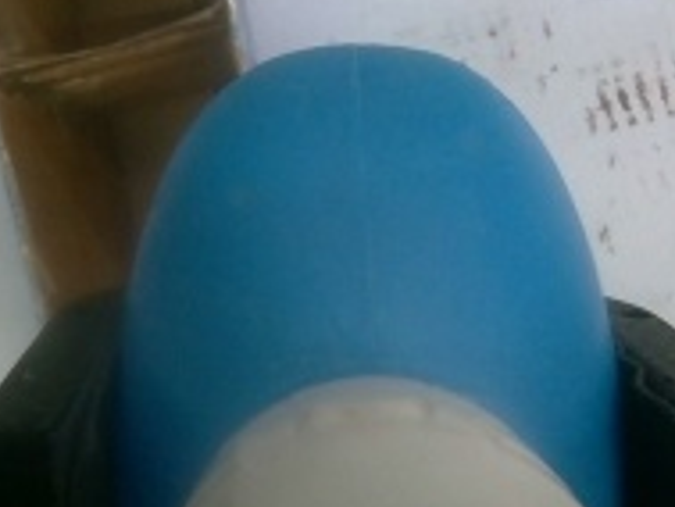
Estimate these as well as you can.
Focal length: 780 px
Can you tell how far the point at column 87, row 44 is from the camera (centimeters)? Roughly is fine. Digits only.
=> 45
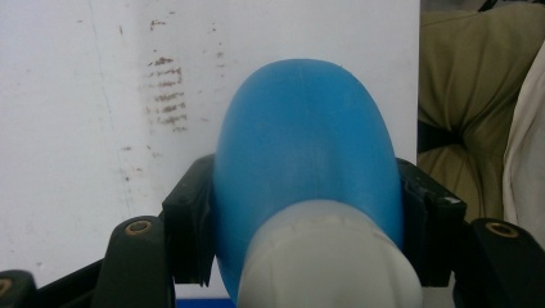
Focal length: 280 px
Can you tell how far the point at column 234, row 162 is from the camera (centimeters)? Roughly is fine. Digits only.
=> 9
